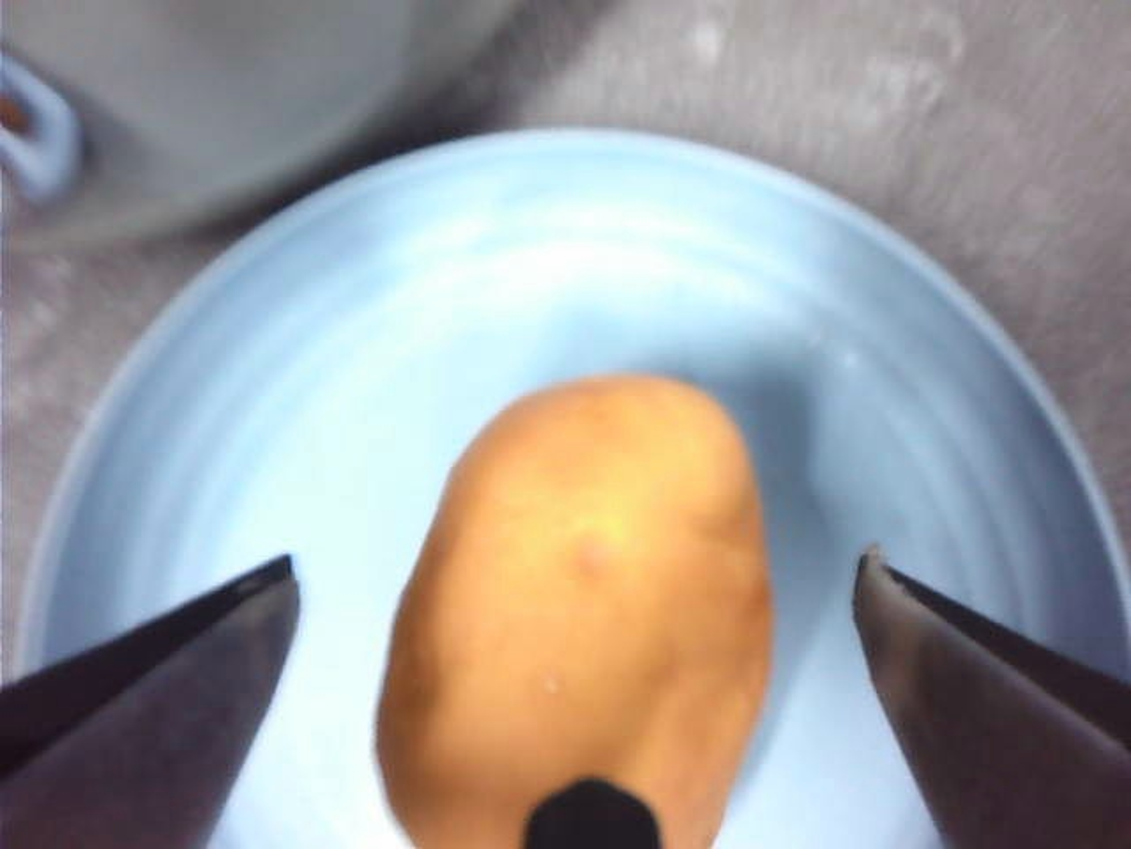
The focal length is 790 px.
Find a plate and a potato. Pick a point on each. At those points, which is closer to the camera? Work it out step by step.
Plate: at (532, 266), depth ≈ 17.0 cm
Potato: at (592, 586), depth ≈ 11.0 cm
Compare the depths: 11.0 < 17.0
Answer: potato
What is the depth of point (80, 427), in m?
0.187
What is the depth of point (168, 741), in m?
0.095
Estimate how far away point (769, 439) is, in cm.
16.5
